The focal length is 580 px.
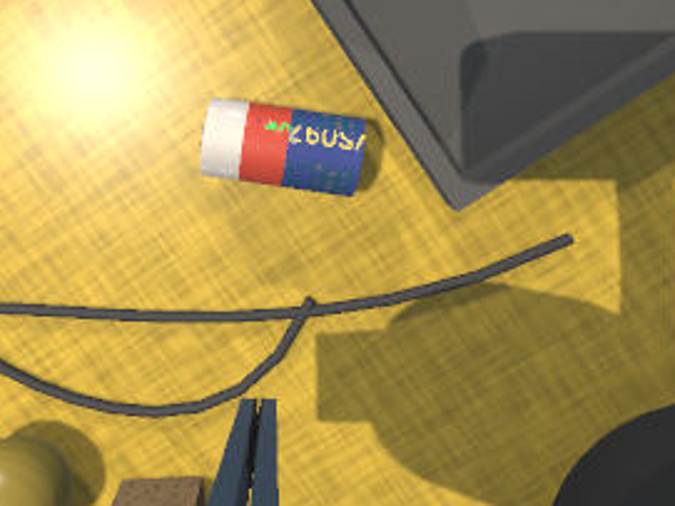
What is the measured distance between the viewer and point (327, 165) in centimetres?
17.8

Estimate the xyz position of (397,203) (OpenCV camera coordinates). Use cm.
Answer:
(2.1, -1.8, 20.9)

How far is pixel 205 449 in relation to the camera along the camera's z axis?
9.04 inches

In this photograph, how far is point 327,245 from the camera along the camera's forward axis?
0.212m

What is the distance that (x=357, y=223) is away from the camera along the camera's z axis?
21.0cm

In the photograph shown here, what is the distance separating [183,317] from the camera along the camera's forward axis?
21.0cm

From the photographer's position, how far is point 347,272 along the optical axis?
215mm

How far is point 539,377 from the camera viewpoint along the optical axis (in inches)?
9.14

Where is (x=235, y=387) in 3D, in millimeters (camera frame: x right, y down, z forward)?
(-38, 49, 220)

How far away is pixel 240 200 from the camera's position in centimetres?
20.4

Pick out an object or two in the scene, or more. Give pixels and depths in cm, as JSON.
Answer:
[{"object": "battery", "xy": [282, 145], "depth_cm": 17.5}, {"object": "ball", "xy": [8, 499], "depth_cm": 18.9}]
